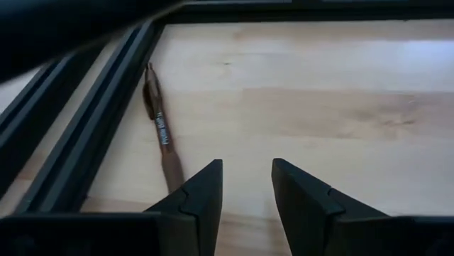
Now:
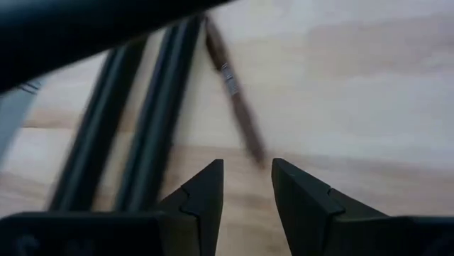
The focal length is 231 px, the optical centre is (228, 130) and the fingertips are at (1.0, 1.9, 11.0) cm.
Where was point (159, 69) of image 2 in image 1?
[86, 106]
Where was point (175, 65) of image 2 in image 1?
[106, 103]
